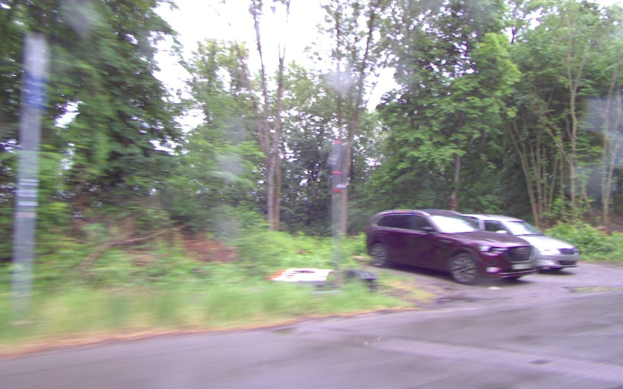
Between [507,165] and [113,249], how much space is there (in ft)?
92.6

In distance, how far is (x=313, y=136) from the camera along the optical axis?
4137 cm

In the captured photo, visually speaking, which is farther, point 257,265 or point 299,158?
point 299,158

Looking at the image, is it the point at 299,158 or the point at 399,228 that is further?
the point at 299,158

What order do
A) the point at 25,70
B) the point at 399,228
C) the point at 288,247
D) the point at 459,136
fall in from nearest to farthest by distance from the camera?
the point at 25,70
the point at 399,228
the point at 288,247
the point at 459,136

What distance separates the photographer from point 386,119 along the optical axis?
26.0 m

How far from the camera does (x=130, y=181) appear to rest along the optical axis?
15.1m

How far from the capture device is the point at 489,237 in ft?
34.1

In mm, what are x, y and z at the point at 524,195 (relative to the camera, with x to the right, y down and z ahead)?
(15252, 75, 31751)

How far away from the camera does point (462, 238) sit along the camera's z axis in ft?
34.2

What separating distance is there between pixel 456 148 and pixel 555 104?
856 cm

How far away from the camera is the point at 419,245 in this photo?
11.6 meters

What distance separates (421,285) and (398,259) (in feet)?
7.24

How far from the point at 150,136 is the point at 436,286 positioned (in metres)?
12.2

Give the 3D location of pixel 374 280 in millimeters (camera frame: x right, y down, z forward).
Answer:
(1388, 1856, 9586)

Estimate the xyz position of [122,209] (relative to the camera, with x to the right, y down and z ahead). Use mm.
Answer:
(-5844, 443, 12633)

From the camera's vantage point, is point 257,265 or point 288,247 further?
point 288,247

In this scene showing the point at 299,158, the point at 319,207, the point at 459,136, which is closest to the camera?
the point at 459,136

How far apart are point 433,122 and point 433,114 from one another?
1.99 feet

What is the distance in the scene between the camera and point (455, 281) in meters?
10.6

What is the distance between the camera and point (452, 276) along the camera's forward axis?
34.6 ft

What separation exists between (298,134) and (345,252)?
2150cm

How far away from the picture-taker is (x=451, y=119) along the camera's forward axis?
24864 mm
